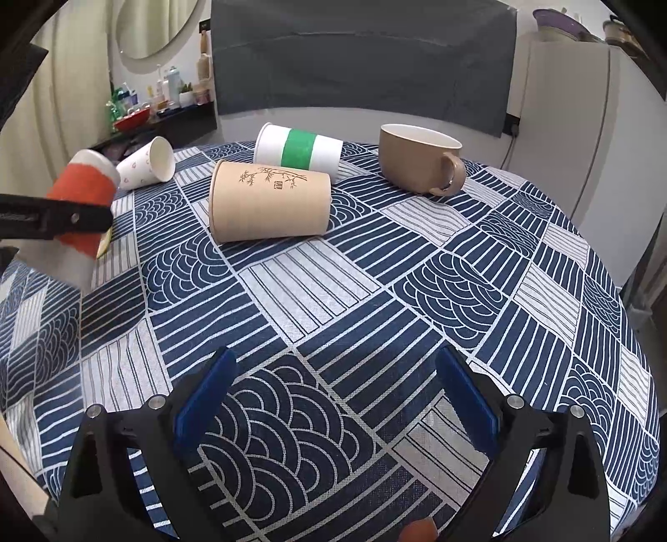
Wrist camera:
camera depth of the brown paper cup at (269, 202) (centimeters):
17
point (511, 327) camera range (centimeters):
15
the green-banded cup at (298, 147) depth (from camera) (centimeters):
24
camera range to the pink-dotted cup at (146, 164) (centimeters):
27
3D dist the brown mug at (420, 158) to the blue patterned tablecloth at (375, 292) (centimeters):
16
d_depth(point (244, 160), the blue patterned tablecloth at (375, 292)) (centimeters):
19
